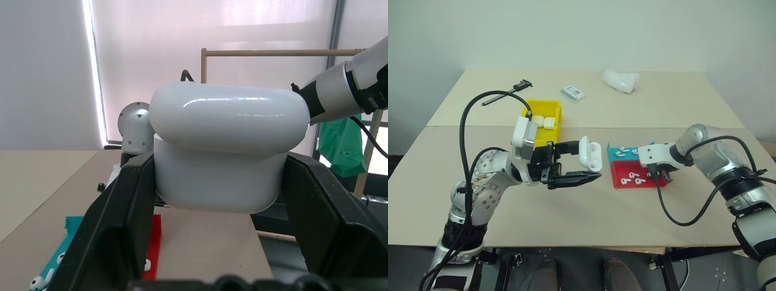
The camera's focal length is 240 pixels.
Query: Need depth of the white case at column 228, row 151 from the camera. Answer in m. No need to be exact.
Result: The white case at column 228, row 151 is at a depth of 0.08 metres.
Query: what depth is pixel column 154, row 274 at
Answer in m. No need to be exact.
Result: In this image, the depth of pixel column 154, row 274 is roughly 0.30 metres.
Query: Which of pixel column 238, row 175 and pixel column 141, row 151 is the camera farther from?
Result: Of pixel column 238, row 175 and pixel column 141, row 151, the one farther from the camera is pixel column 141, row 151.
Query: I'd like the distance from the camera to pixel column 359, row 72. Answer in m. No need to be exact.
Result: The z-distance from the camera to pixel column 359, row 72 is 0.28 metres.
Query: Which has the lower depth value, pixel column 26, row 225 or pixel column 263, row 89?
Result: Of pixel column 26, row 225 and pixel column 263, row 89, the shallower in depth is pixel column 263, row 89.
Query: Depth of pixel column 243, row 245 from the viewer (m)? No need to be exact.
Result: Looking through the camera, pixel column 243, row 245 is about 0.35 metres away.
